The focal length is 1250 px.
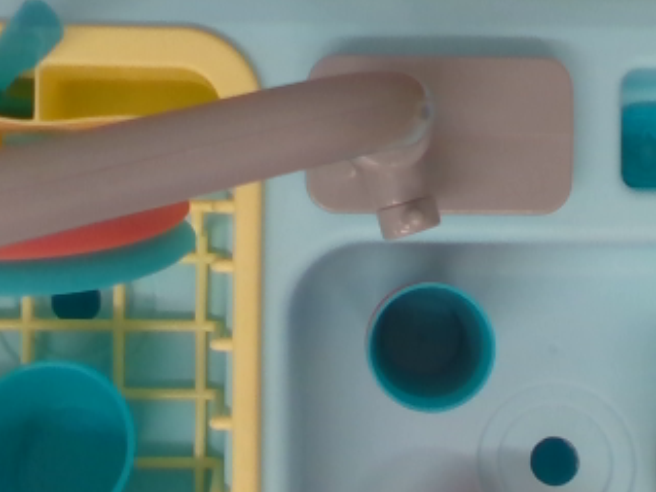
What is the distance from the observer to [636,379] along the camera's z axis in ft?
1.533

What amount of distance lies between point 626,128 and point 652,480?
132 mm

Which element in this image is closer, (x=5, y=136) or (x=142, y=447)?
(x=5, y=136)

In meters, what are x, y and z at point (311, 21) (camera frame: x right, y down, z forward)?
(-0.005, -0.072, 0.402)

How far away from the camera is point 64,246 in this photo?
13.54 inches

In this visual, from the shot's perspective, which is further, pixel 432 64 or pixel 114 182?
pixel 432 64

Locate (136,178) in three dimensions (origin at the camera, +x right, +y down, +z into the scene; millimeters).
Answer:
(-36, -13, 237)

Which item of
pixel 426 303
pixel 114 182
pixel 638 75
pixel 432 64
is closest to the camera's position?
pixel 114 182

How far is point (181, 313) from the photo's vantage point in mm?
465

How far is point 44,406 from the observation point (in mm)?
453

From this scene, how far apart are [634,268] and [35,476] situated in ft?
0.758

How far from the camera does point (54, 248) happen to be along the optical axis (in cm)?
34.3

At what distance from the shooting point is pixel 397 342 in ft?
1.491

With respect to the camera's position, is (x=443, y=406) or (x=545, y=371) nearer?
(x=443, y=406)

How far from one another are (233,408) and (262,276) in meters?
0.042

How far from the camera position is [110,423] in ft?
1.474

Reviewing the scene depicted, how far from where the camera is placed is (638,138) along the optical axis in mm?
440

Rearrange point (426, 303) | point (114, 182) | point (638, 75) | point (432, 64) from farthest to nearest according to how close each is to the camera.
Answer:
point (426, 303)
point (638, 75)
point (432, 64)
point (114, 182)

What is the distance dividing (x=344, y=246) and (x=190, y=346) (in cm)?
9.1

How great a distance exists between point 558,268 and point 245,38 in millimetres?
148

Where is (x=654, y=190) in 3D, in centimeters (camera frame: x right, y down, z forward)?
(10.6, -1.8, 40.3)

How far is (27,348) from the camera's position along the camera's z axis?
18.02 inches

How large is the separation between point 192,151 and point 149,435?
0.244 m
